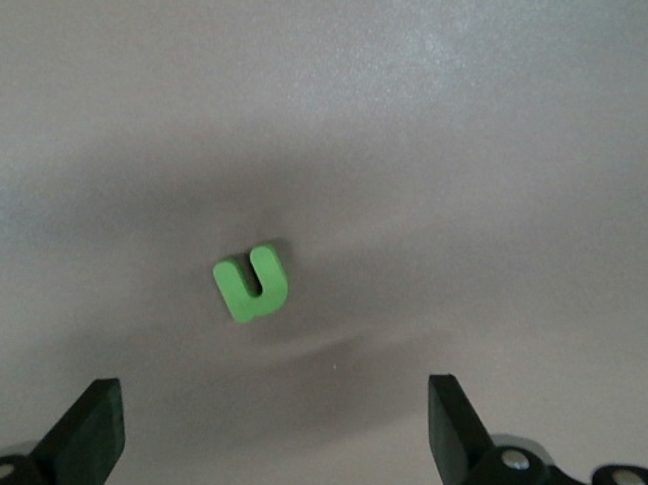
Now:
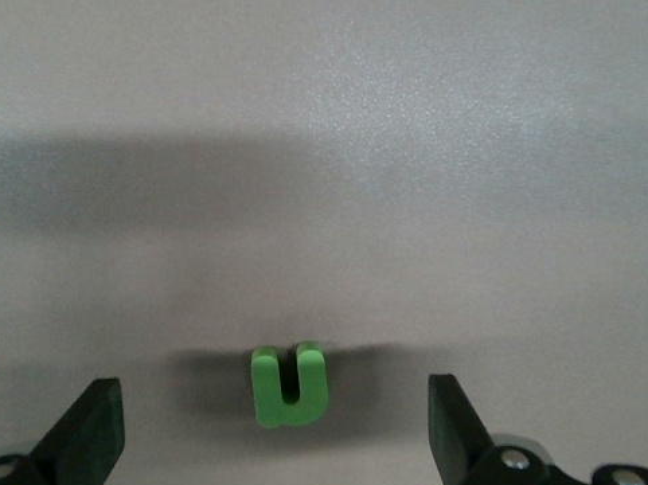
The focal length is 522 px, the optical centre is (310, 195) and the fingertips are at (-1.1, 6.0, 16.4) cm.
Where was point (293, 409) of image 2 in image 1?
[260, 300]
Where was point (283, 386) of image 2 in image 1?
[245, 284]
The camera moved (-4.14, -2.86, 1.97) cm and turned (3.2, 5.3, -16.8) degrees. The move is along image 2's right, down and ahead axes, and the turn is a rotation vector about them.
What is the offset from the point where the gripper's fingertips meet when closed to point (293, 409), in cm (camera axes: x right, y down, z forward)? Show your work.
Same point in image 1: (260, 300)
Lens distortion: small
Without the rotation = (260, 300) rotated by (-3.2, -5.3, 16.8) degrees = (177, 306)
Disparity in x = 177 - 293 = -116 px
Pixels from centre = 177 - 310 = -133 px
Depth = (focal length * move right - pixels from centre * move ahead) / disparity = (522 * (-4.14) - (-133) * 1.97) / (-116) = (-2161.08 - (-262.01)) / (-116) = -1899.07 / (-116) = 16.4 cm
Right of the camera = (x - centre x) * depth / focal length = (293 - 310) * 16.4 / 522 = -0.5 cm
Down from the camera = (y - centre y) * depth / focal length = (409 - 195) * 16.4 / 522 = 6.7 cm
Offset = (right, down, depth) - fingertips = (-0.5, 6.7, 16.4) - (-1.1, 6.0, 16.4) = (0.6, 0.7, 0.0) cm
Between the fingers? yes
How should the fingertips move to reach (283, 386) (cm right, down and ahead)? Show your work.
Same point in image 1: (245, 284)
Lens distortion: small
Without the rotation = (245, 284) rotated by (-3.2, -5.3, 16.8) degrees = (167, 285)
Disparity in x = 167 - 283 = -116 px
Pixels from centre = 167 - 310 = -143 px
Depth = (focal length * move right - pixels from centre * move ahead) / disparity = (522 * (-4.14) - (-143) * 1.97) / (-116) = (-2161.08 - (-281.71)) / (-116) = -1879.37 / (-116) = 16.2 cm
Right of the camera = (x - centre x) * depth / focal length = (283 - 310) * 16.2 / 522 = -0.8 cm
Down from the camera = (y - centre y) * depth / focal length = (386 - 195) * 16.2 / 522 = 5.9 cm
Offset = (right, down, depth) - fingertips = (-0.8, 5.9, 16.2) - (-1.1, 6.0, 16.4) = (0.3, -0.1, -0.2) cm
Between the fingers? yes
